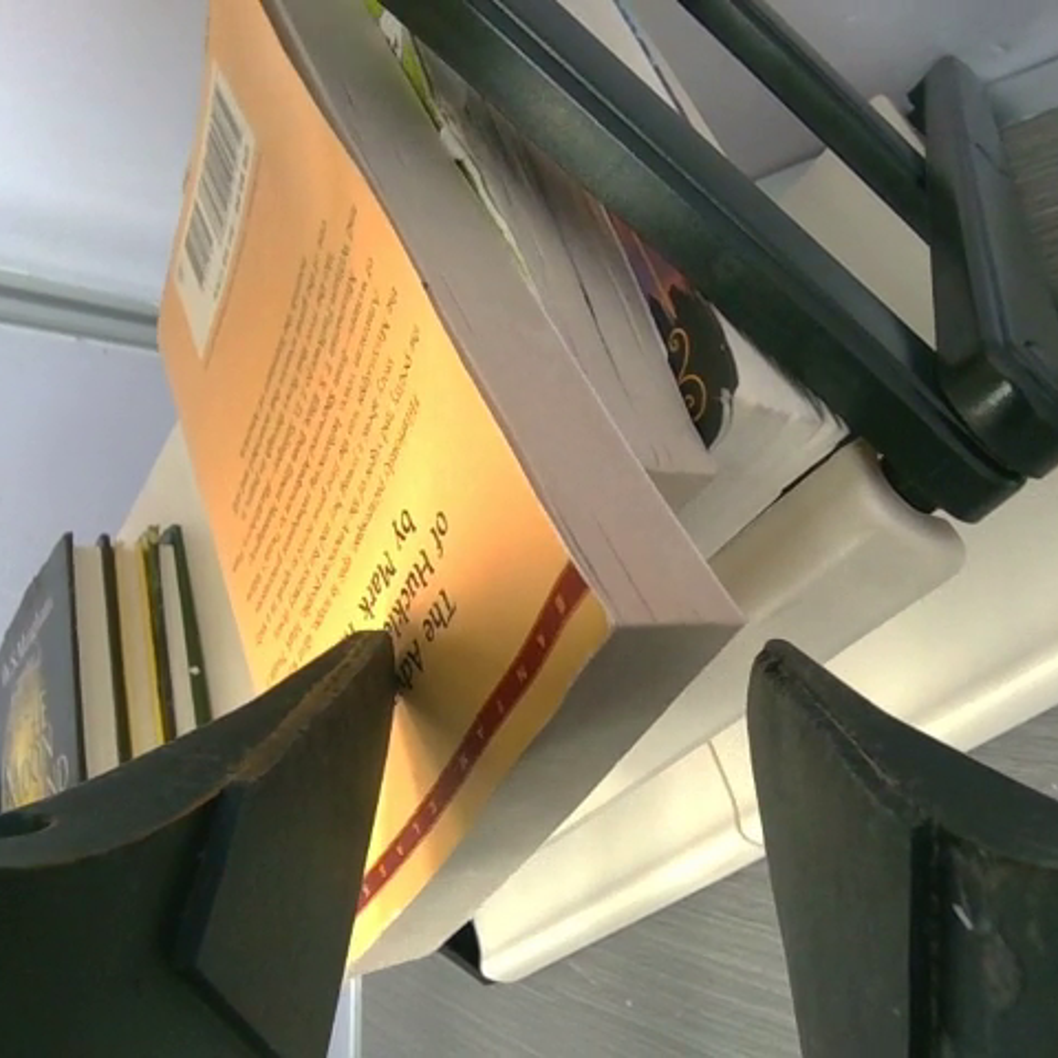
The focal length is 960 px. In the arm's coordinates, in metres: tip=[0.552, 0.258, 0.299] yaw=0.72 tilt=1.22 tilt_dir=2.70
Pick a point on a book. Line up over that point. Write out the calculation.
Book: at (430, 501)
Where the gripper would land: (566, 656)
Offset right in the picture ≈ -0.004 m
Offset up in the picture ≈ 0.022 m
Picture right, in the arm's axes = (cos(yaw), sin(yaw)) = (cos(0.72), sin(0.72)) = (0.752, 0.659)
Picture up, in the arm's axes = (-sin(yaw), cos(yaw)) = (-0.659, 0.752)
Move = offset right * picture right + offset up * picture up = -0.004 * (0.752, 0.659) + 0.022 * (-0.659, 0.752) = (-0.018, 0.014) m
New position = tip + move = (0.552, 0.258) + (-0.018, 0.014) = (0.534, 0.272) m
Length of the move = sqrt((-0.018)^2 + 0.014^2) = 0.023 m
Lined up to begin with (within 0.02 m)? 0.023 >= 0.02, so no
